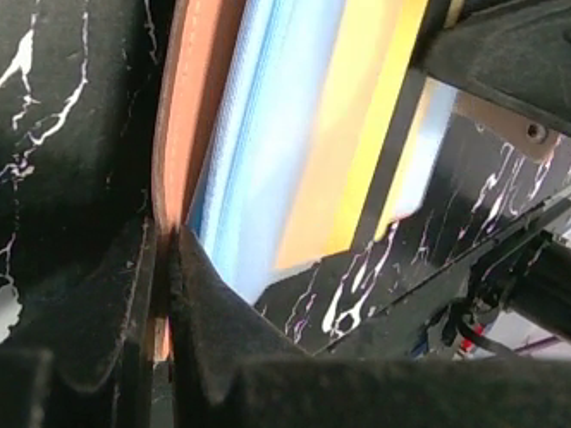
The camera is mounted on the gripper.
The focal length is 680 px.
**Question:** Pixel (558, 50) vs pixel (85, 330), which is nearer the lens?
**Answer:** Pixel (85, 330)

**Question:** the depth at pixel (392, 344)?
**Answer:** Approximately 0.402 meters

**Question:** Which is nearest the camera out of pixel (288, 129) and pixel (145, 14)?
**Answer:** Pixel (145, 14)

**Question:** distance from camera to pixel (57, 107)?
**Answer:** Approximately 0.118 meters

**Question:** Give the depth of pixel (114, 54) relative to the camera.
**Answer:** Approximately 0.123 meters

**Question:** If you measured straight from pixel (114, 54) to pixel (558, 50) with a ruler, what would you get?
**Answer:** Approximately 0.123 meters

**Question:** Distance between pixel (392, 344) and pixel (288, 129) please
**Answer:** Approximately 0.268 meters

